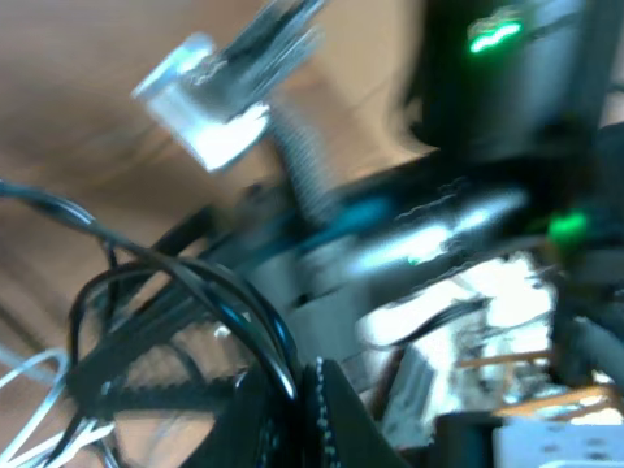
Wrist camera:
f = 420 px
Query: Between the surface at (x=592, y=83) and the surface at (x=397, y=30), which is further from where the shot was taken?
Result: The surface at (x=397, y=30) is the farther one.
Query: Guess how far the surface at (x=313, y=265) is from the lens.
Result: About 15.9 centimetres from the camera.
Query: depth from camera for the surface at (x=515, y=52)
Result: 13.5 centimetres.
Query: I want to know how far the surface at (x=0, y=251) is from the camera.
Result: Close to 31.6 centimetres.
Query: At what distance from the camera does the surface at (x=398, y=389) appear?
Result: Looks like 53.8 centimetres.
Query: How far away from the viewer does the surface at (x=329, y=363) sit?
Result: Around 8.9 centimetres.
